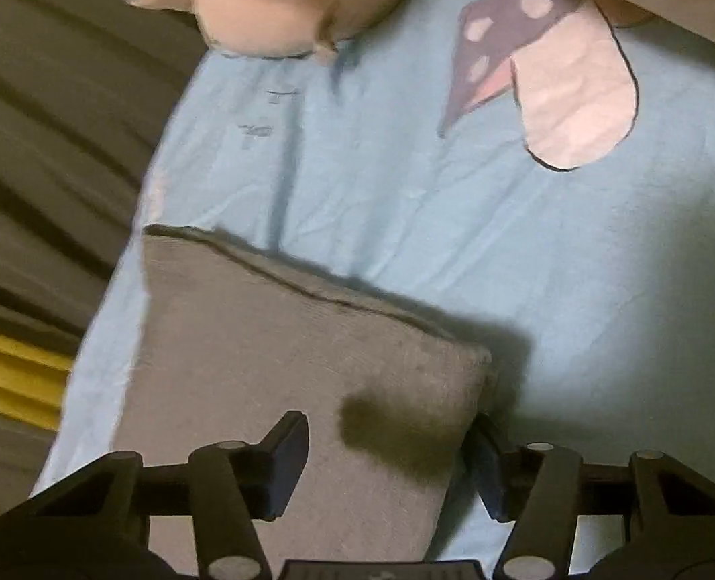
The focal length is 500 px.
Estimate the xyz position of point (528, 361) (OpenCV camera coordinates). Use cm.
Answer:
(5.2, 2.2, 14.5)

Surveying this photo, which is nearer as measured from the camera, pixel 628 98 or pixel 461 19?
pixel 628 98

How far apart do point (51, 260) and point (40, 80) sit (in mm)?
428

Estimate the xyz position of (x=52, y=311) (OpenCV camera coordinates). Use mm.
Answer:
(-766, 47, 1093)

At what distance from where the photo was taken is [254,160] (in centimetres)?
28.3

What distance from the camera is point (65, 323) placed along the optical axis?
1122 mm

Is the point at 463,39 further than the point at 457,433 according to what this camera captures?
Yes

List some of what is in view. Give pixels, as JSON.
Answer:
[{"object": "pant leg", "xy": [296, 374]}]

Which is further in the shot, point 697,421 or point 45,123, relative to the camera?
point 45,123

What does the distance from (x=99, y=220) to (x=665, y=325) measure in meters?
1.22

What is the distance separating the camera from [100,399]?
1.247 feet

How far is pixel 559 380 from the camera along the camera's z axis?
13.6 centimetres

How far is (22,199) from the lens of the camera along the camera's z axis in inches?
38.09

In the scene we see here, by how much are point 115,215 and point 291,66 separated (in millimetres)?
984

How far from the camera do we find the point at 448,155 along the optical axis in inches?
7.51

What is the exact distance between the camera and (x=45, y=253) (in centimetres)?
103.9

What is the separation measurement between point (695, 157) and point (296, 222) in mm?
173

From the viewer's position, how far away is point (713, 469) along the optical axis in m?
0.10
